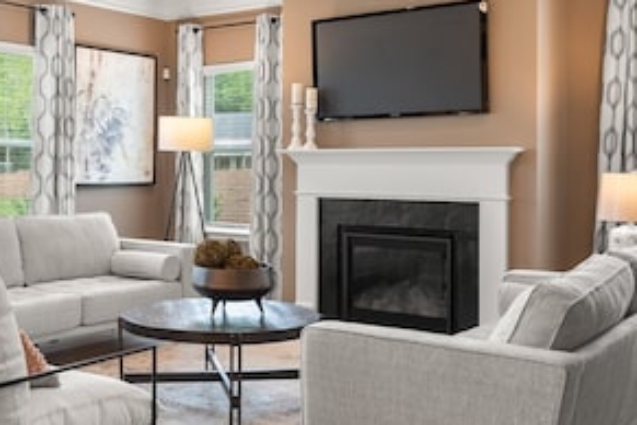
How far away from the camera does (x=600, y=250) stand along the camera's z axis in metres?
6.00

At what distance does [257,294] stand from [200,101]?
388cm

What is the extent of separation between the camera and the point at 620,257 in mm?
3604

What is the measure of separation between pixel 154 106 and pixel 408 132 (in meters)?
2.78

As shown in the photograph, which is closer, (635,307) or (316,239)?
(635,307)

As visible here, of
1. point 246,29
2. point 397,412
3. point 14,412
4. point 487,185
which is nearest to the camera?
point 14,412

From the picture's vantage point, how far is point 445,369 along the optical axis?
284cm

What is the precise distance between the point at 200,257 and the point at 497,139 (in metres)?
2.50

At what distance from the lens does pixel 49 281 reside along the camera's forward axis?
226 inches

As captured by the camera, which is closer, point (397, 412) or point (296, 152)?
point (397, 412)

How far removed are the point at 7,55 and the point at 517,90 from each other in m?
3.88

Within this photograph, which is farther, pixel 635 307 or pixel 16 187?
pixel 16 187

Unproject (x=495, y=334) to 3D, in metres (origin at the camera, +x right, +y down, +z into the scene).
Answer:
(0.61, 0.42, 3.14)

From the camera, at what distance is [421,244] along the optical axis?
6173 millimetres

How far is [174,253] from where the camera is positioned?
6.09m

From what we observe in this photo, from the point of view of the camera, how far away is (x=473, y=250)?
19.6 feet

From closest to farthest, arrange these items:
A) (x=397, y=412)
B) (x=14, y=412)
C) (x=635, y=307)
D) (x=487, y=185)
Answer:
(x=14, y=412) → (x=397, y=412) → (x=635, y=307) → (x=487, y=185)

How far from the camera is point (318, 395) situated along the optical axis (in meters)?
3.07

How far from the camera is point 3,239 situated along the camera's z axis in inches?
217

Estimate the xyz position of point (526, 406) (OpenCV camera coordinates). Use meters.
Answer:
(0.61, 0.58, 2.73)

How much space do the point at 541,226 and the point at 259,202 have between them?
237 centimetres

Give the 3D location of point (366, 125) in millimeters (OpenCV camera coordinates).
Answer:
(346, -649, 6457)

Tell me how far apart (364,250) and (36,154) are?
2.72 meters
